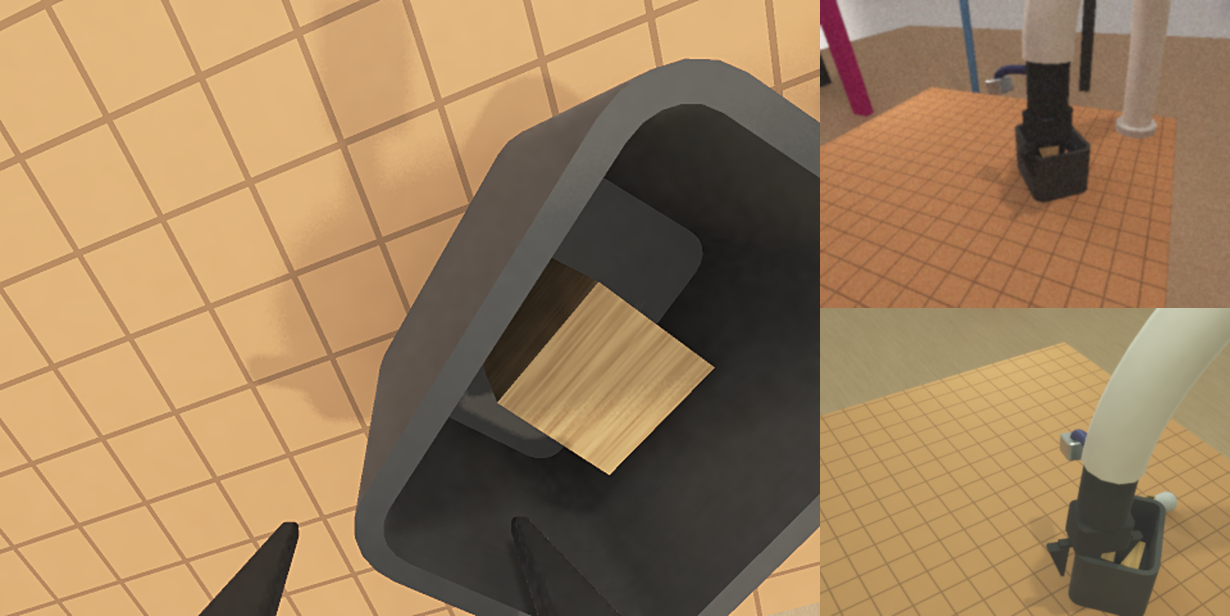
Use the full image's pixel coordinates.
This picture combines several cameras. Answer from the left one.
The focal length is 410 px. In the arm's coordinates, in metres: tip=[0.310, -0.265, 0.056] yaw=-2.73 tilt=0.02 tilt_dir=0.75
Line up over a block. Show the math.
Block: pixel (590, 368)
Going straight down, the gripper lands at: (407, 405)
Gap right in the picture ≈ 0.058 m
Gap up in the picture ≈ 0.042 m
Picture right, in the arm's axes = (cos(yaw), sin(yaw)) = (cos(-2.73), sin(-2.73)) = (-0.916, -0.400)
Picture up, in the arm's axes = (-sin(yaw), cos(yaw)) = (0.400, -0.916)
Move = gap right × picture right + gap up × picture up = 0.058 × (-0.916, -0.400) + 0.042 × (0.400, -0.916) = (-0.036, -0.062) m
New position = tip + move = (0.310, -0.265) + (-0.036, -0.062) = (0.274, -0.327) m
Distance to move = √((-0.036)² + (-0.062)²) = 0.072 m
Lined up before moving (within 0.02 m)? 0.072 ≥ 0.02, so no
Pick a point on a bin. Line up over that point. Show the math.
Bin: pixel (687, 262)
Going straight down, the gripper lands at: (407, 405)
Gap right in the picture ≈ 0.115 m
Gap up in the picture ≈ 0.066 m
Picture right, in the arm's axes = (cos(yaw), sin(yaw)) = (cos(-2.73), sin(-2.73)) = (-0.916, -0.400)
Picture up, in the arm's axes = (-sin(yaw), cos(yaw)) = (0.400, -0.916)
Move = gap right × picture right + gap up × picture up = 0.115 × (-0.916, -0.400) + 0.066 × (0.400, -0.916) = (-0.079, -0.106) m
New position = tip + move = (0.310, -0.265) + (-0.079, -0.106) = (0.231, -0.371) m
Distance to move = √((-0.079)² + (-0.106)²) = 0.132 m
Lined up before moving (within 0.02 m)? 0.132 ≥ 0.02, so no
